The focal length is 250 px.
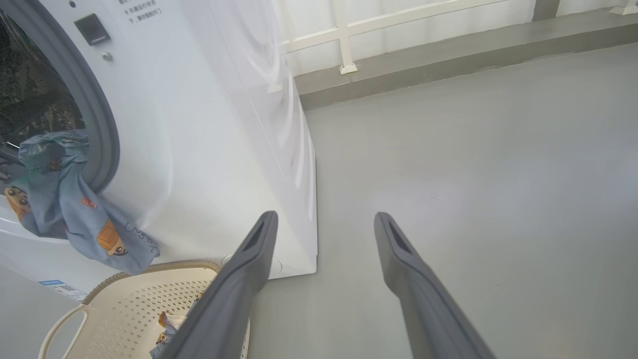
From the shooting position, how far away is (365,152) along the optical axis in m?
0.671

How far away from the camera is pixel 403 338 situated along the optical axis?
35.2cm

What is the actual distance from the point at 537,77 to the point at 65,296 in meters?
1.350

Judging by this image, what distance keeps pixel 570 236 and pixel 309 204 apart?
1.480 ft

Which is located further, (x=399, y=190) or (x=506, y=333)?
(x=399, y=190)

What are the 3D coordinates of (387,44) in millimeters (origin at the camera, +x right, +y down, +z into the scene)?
(261, -507, 914)

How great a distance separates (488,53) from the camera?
2.561 ft

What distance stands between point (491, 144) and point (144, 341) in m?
0.860

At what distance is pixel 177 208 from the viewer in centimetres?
31.1

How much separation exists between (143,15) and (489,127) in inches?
28.45

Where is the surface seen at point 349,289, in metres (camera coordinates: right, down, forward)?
(0.054, 0.195, 0.421)

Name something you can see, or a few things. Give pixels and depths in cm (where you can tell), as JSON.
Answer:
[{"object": "washing machine", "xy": [209, 124], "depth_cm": 23.1}, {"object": "grey ring", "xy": [107, 145]}]

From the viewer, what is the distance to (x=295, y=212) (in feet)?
1.172

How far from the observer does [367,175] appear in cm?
60.7

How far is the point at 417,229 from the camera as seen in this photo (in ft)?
1.540

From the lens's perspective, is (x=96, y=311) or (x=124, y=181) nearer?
(x=124, y=181)

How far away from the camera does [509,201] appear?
463 mm

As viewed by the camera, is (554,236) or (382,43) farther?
(382,43)
